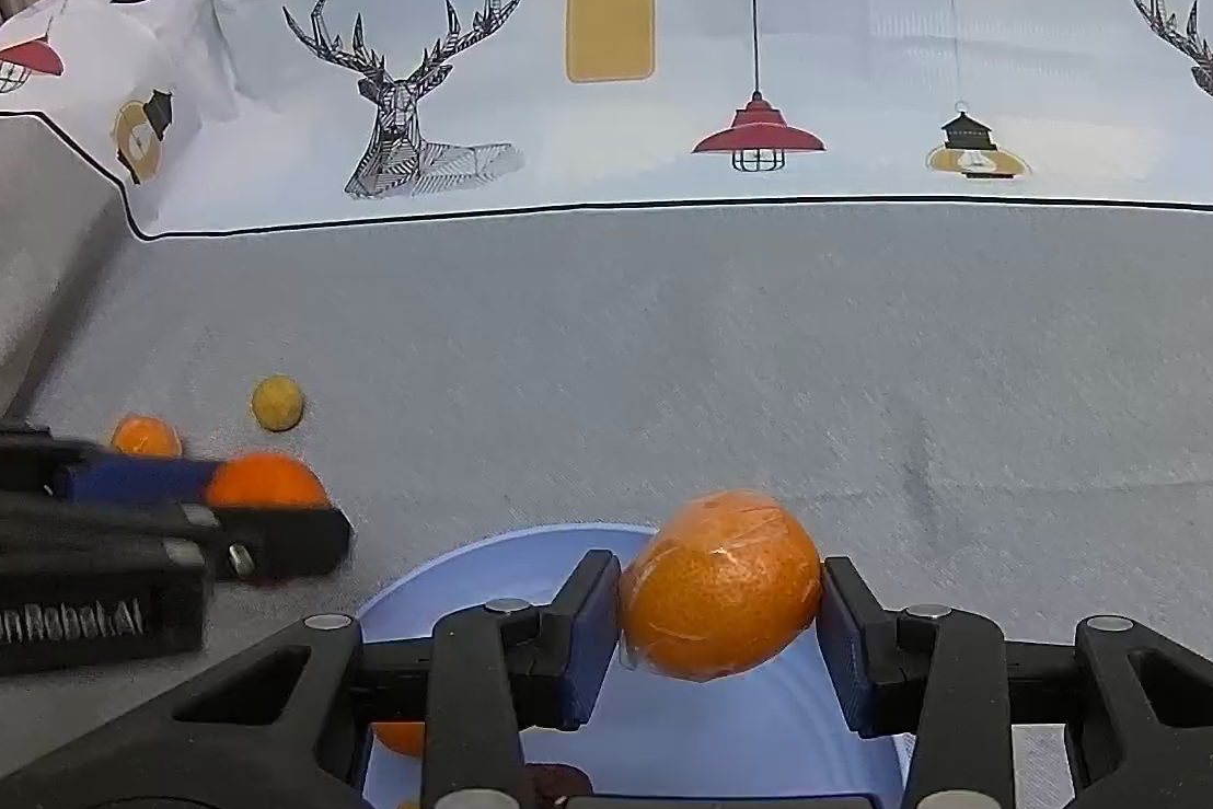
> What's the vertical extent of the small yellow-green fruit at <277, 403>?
1.8 cm.
